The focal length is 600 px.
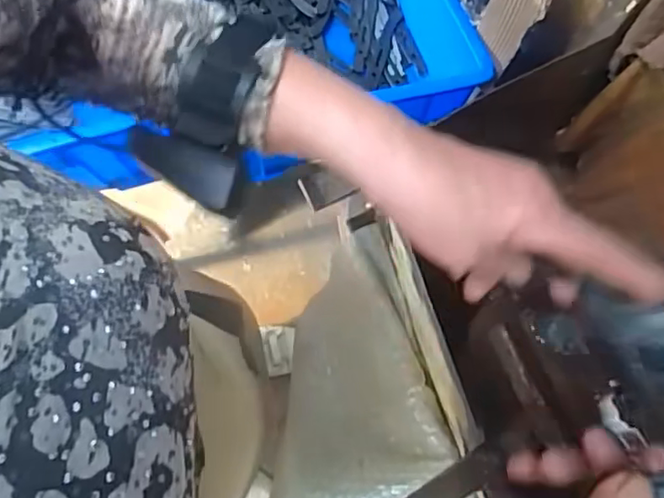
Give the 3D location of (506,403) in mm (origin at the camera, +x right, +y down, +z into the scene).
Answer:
(127, 108, 455)

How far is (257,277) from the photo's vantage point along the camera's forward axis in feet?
4.353

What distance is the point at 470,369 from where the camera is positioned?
48.8 cm

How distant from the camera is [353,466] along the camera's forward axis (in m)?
0.556

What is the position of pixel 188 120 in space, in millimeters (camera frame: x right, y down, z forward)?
(-76, -69, 309)

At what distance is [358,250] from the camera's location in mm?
562

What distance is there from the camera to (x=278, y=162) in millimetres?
663

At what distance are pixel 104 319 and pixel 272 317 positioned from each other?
42.68 inches

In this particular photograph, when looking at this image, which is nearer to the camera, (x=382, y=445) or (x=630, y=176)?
(x=630, y=176)

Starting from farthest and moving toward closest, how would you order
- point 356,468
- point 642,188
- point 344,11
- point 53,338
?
point 344,11 > point 356,468 > point 642,188 > point 53,338

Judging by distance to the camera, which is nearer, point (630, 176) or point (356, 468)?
point (630, 176)

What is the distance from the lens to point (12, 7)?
25.7 centimetres

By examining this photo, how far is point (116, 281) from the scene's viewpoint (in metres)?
0.208

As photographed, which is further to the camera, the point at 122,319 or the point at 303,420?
the point at 303,420

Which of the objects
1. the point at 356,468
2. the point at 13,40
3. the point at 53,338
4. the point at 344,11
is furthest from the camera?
the point at 344,11

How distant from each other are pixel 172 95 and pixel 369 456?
0.382 meters

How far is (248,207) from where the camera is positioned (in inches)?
53.66

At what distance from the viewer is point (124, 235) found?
0.221 meters

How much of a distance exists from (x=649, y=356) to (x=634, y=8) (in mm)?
302

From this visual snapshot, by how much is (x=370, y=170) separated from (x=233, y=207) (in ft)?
0.249

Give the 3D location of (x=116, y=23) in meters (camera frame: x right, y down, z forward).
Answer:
(-0.107, -0.113, 0.282)

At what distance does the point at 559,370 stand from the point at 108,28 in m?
0.375
